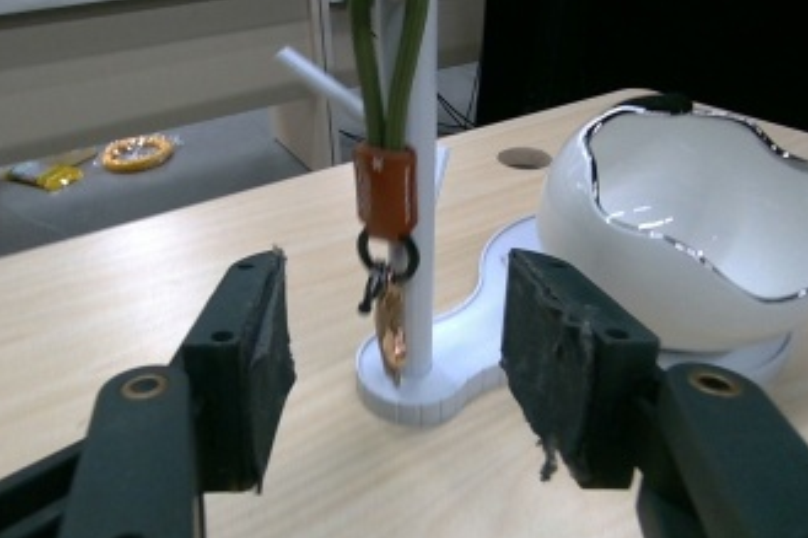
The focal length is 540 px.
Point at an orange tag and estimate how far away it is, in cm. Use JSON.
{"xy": [386, 173], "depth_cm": 17.6}
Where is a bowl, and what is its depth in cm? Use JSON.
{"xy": [698, 219], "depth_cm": 29.8}
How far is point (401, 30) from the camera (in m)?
0.16
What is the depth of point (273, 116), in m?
2.19
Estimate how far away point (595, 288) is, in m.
0.09
